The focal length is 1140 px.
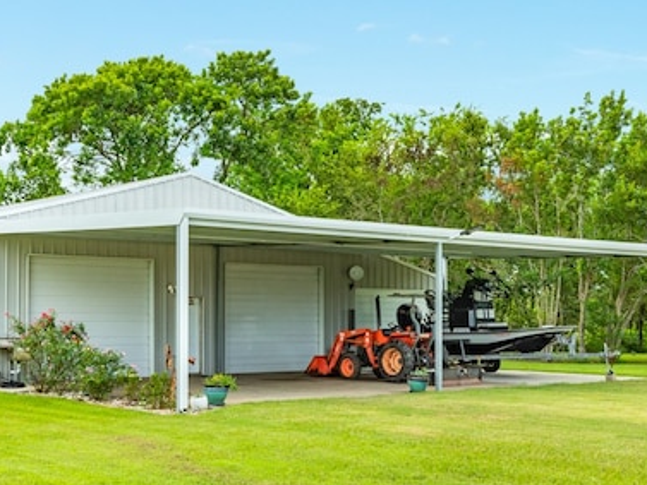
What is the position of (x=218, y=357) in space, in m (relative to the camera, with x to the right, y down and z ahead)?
(-1.78, 1.95, 19.39)

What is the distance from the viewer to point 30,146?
32.6 m

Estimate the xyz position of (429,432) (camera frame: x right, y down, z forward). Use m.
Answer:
(0.95, 1.71, 10.36)

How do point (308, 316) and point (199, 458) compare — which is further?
point (308, 316)

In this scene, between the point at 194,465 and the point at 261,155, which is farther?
the point at 261,155

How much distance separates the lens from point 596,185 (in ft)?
86.9

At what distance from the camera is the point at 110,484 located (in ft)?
24.7

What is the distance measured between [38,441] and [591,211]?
61.2 ft

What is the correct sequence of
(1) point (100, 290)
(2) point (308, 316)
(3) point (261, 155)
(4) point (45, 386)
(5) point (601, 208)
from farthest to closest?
(3) point (261, 155)
(5) point (601, 208)
(2) point (308, 316)
(1) point (100, 290)
(4) point (45, 386)

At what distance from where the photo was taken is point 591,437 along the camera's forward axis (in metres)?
10.0

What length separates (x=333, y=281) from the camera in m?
21.5

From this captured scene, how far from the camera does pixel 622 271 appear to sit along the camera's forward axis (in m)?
26.8

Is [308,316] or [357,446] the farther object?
[308,316]

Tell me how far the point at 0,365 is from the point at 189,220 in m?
4.91

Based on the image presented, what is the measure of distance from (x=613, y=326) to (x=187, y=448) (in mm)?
19050

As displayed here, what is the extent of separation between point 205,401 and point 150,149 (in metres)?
20.3

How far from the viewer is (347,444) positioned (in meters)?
9.50

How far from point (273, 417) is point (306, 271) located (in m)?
9.49

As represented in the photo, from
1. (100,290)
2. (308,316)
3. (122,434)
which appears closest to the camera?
(122,434)

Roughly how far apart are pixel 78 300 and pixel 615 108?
15.4m

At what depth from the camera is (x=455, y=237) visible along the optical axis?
52.7ft

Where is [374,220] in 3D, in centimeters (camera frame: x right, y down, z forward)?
(121, -53, 2710)

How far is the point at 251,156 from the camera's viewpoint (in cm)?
3336
